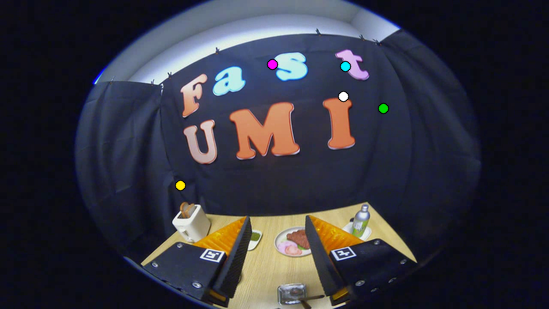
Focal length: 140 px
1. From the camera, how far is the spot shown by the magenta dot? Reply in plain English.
I'd estimate 63.0 centimeters.
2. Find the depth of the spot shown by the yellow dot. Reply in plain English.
It's about 92.3 centimeters away.
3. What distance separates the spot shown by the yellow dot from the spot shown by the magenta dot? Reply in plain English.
I get 119.3 centimeters.
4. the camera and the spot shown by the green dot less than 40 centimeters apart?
Nope.
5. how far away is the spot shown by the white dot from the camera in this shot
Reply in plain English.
61.6 centimeters or so.
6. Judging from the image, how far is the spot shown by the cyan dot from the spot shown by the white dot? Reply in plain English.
Straight line: 23.7 centimeters.
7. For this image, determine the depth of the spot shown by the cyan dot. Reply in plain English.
Somewhere near 56.1 centimeters.
